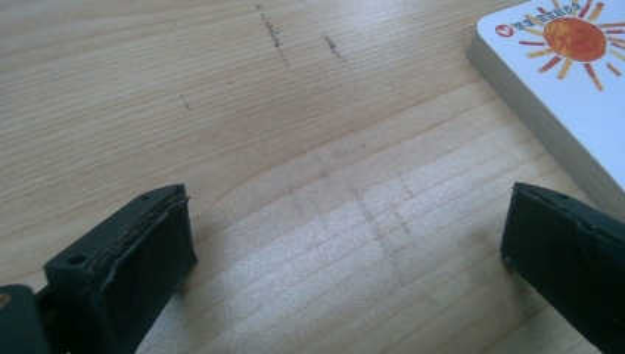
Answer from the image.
Question: Give the depth of the point at (x=227, y=236) relative to the camera. Report lengths in metres. Roughly is fine. Number only.
Answer: 0.10

Question: Give the depth of the point at (x=597, y=217) relative to the camera. Report lengths in metres. Roughly is fine. Number only.
Answer: 0.06

Question: Give the depth of the point at (x=215, y=127) relative to the camera. Report lengths in metres. Roughly is fine. Number only.
Answer: 0.12

Question: Give the depth of the point at (x=470, y=229) relative to the camera. Report lengths in metres. Roughly is fine. Number only.
Answer: 0.10

Question: Give the depth of the point at (x=488, y=275) relative to the camera. Report lengths in metres. Roughly is fine. Number only.
Answer: 0.09

Question: Give the depth of the point at (x=431, y=137) relative to the camera. Report lengths in metres. Roughly is fine. Number only.
Answer: 0.11

Question: the camera and the point at (x=201, y=182) more than 0.05 m apart?
Answer: Yep.

Question: Straight-line distance, the point at (x=597, y=217) to the point at (x=201, y=182)? Report lengths in metres. Roughly is fine. Number only.
Answer: 0.10

